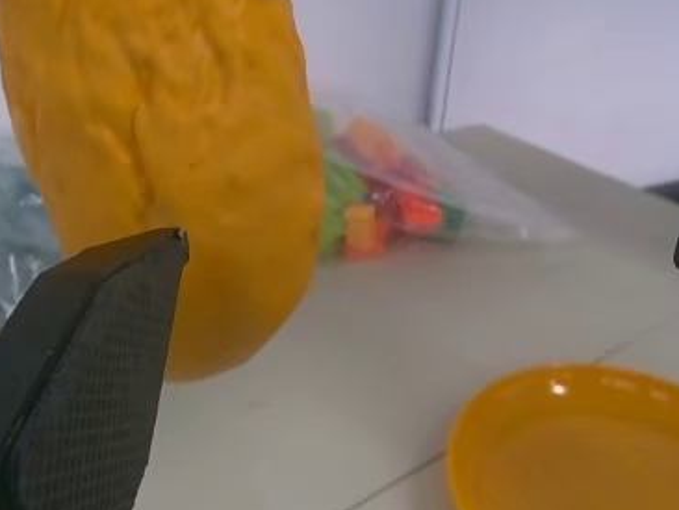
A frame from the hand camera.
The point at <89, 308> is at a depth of 7 cm.
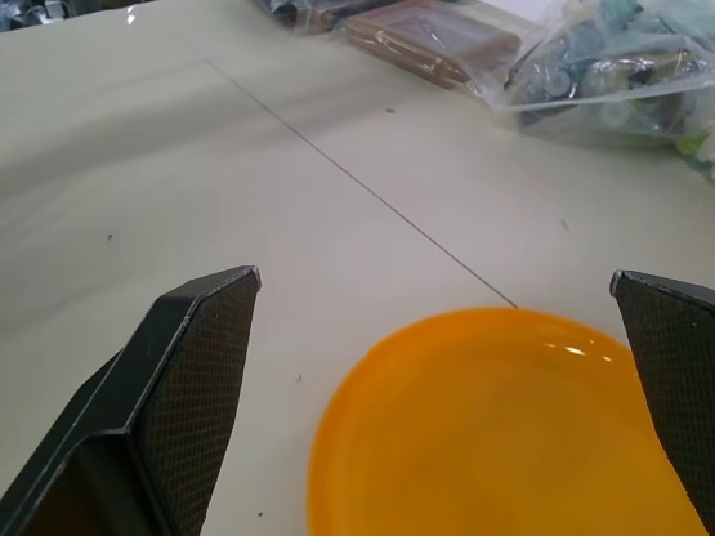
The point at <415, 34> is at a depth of 58 cm.
